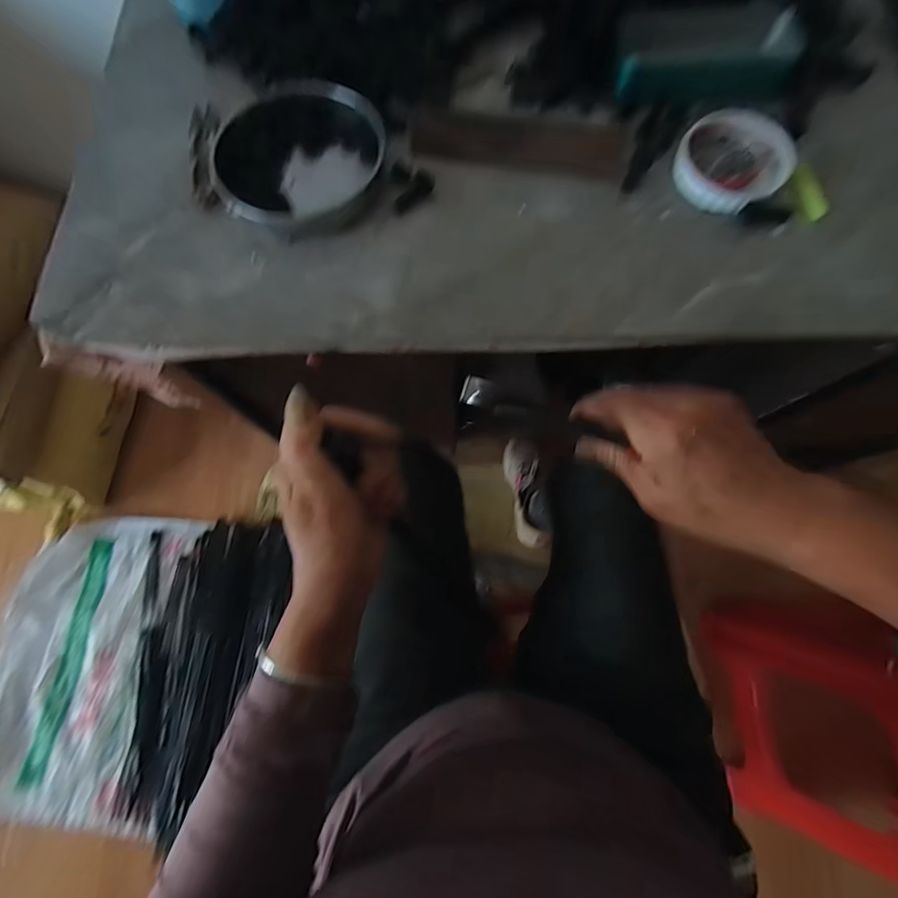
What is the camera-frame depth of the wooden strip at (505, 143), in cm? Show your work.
Edges: (409, 131), (627, 154)
Physical size parallel to the image plane: about 19.4 cm
Size in the image = sqrt((627 - 409)^2 + (154 - 131)^2) = 219 px
Focal length: about 440 px
Depth = focal length * physical size / size in the image = 440 * 19.4 / 219 = 39.0 cm
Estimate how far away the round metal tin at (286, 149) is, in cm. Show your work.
Edges: (208, 158), (385, 158)
Physical size parallel to the image plane: about 15.0 cm
Size in the image = 385 - 208 = 177 px
Depth = focal length * physical size / size in the image = 440 * 15.0 / 177 = 37.3 cm
